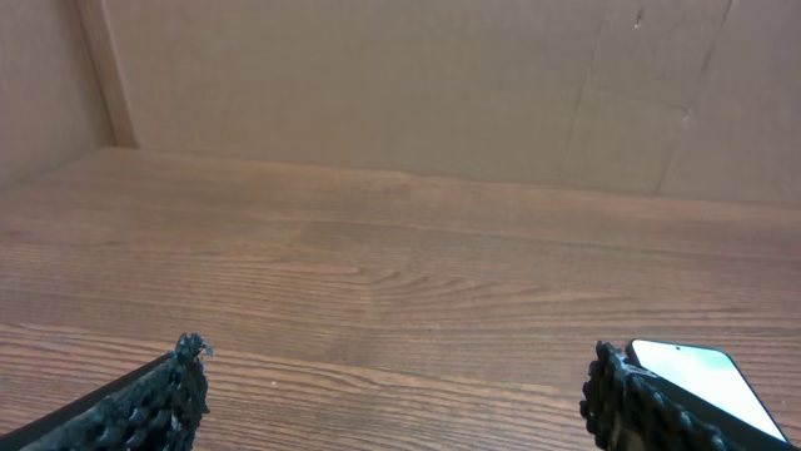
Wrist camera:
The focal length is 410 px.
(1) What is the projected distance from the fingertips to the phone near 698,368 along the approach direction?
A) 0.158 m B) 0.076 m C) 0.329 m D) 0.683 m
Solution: A
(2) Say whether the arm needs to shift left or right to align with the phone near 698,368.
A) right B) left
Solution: A
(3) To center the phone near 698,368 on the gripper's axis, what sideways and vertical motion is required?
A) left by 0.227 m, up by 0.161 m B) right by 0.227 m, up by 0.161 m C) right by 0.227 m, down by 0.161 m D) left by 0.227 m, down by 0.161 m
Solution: C
